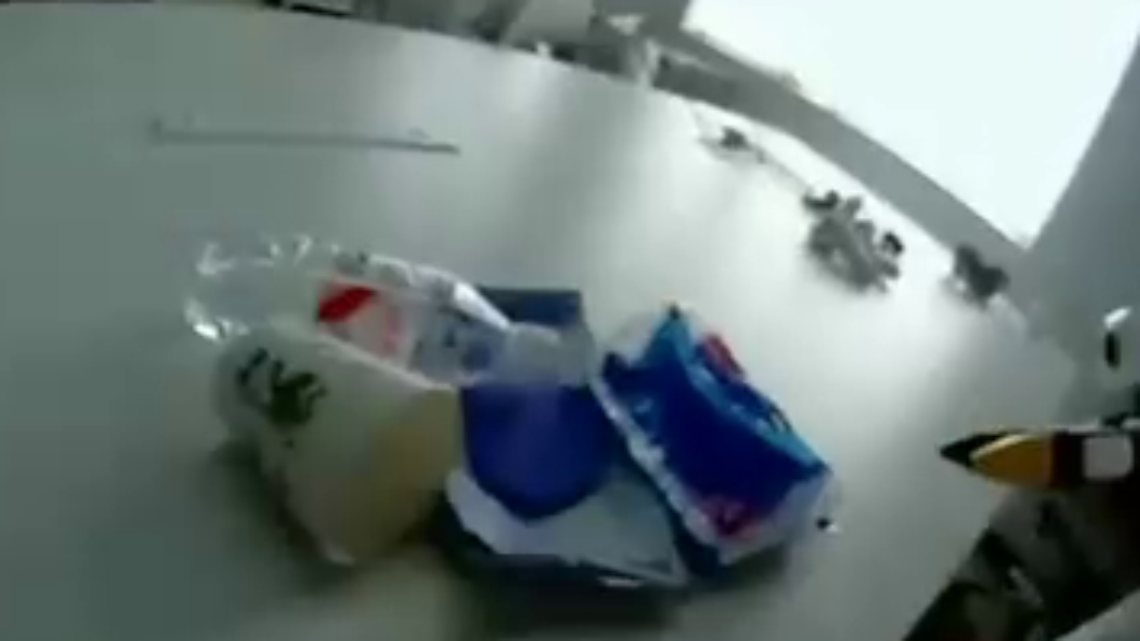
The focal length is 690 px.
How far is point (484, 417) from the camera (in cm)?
32.7
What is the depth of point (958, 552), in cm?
40.5
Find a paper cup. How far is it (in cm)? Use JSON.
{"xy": [352, 436], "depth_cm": 22.6}
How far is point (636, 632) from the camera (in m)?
0.269
